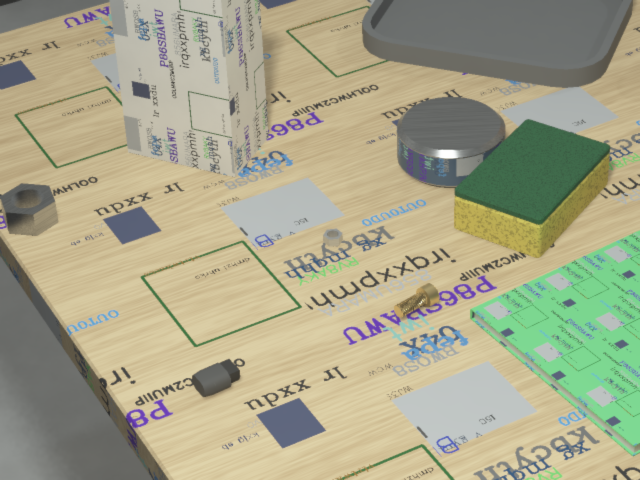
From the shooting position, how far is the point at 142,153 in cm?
141.6

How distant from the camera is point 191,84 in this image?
1.352 meters

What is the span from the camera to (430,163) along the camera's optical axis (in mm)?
1353

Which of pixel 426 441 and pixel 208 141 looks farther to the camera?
pixel 208 141

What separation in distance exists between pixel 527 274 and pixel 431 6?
394 mm

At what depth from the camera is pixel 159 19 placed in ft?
4.359

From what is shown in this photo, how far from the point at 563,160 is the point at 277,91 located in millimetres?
281

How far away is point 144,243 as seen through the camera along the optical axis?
1325mm

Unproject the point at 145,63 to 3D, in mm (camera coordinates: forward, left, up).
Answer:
(1360, 135, 136)

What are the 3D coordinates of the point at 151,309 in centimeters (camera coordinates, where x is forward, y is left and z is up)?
(126.1, 12.1, -5.0)

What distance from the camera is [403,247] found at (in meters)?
1.309

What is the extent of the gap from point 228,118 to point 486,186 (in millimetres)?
208

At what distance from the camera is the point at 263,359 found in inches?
47.76

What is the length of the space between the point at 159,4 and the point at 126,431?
334 mm

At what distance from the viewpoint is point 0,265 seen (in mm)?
2569

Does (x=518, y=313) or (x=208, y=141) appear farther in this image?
(x=208, y=141)

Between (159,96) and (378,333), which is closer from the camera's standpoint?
(378,333)
